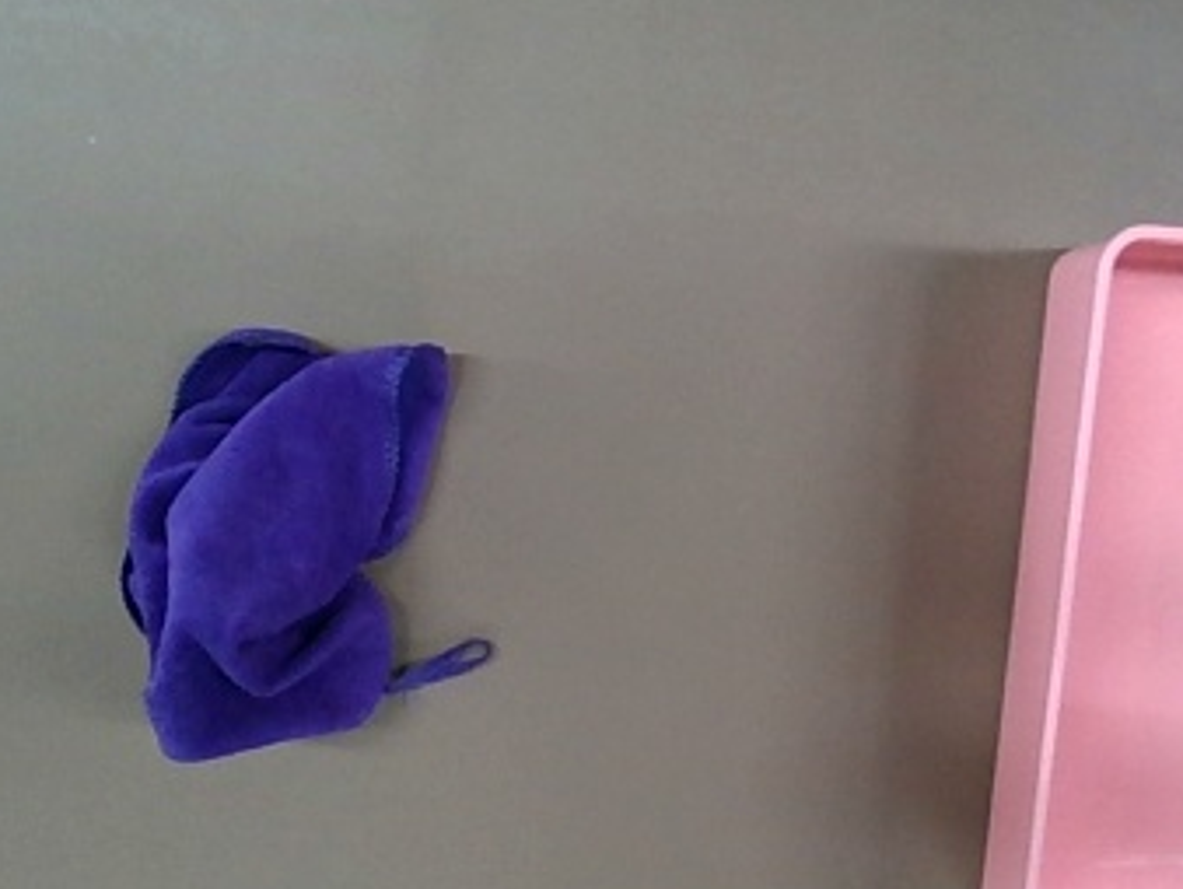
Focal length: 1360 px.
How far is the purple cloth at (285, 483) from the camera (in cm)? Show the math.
Real size: about 15.9 cm
Edges: (263, 331), (322, 732)
Apparent size = sqrt((322 - 263)^2 + (732 - 331)^2) = 405 px
Distance = focal length * real size / apparent size = 1360 * 15.9 / 405 = 53.4 cm
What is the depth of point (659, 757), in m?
0.579
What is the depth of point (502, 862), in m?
0.590
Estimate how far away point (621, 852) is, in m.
0.589
